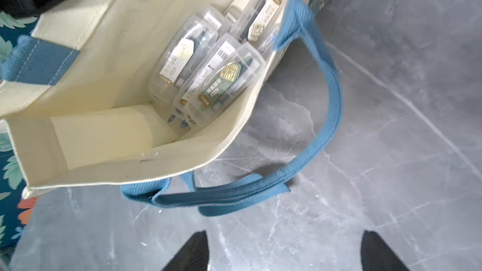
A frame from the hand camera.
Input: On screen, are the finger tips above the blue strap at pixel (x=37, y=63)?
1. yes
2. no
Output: 2. no
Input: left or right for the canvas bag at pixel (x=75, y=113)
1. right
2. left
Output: 2. left
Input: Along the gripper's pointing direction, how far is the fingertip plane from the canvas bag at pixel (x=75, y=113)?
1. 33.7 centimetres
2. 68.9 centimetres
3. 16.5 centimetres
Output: 3. 16.5 centimetres
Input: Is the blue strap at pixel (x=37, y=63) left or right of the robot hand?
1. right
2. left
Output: 2. left
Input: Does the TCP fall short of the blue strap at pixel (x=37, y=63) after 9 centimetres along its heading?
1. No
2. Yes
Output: 2. Yes
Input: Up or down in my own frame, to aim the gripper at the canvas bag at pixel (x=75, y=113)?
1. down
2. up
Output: 1. down
